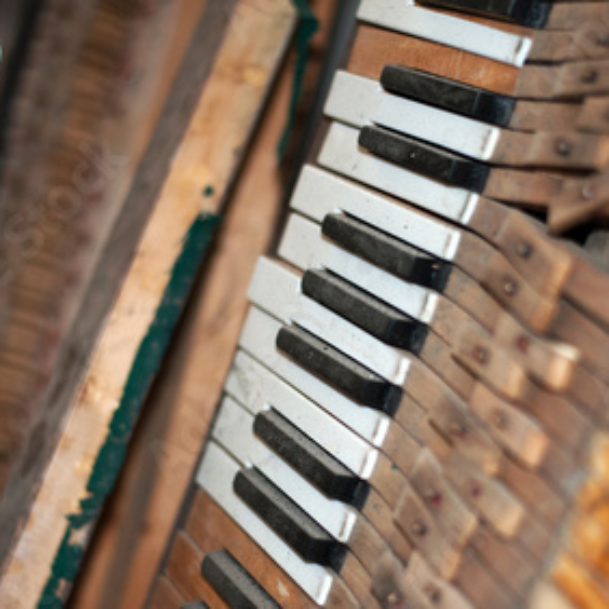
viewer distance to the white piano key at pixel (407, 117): 119.4 centimetres
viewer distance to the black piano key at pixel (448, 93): 116.2 centimetres
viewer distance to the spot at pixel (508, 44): 114.2 centimetres
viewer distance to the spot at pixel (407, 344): 116.5 centimetres
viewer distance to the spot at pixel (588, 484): 100.4 centimetres
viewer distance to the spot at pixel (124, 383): 138.2 centimetres
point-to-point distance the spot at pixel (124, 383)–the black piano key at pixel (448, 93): 40.7 centimetres
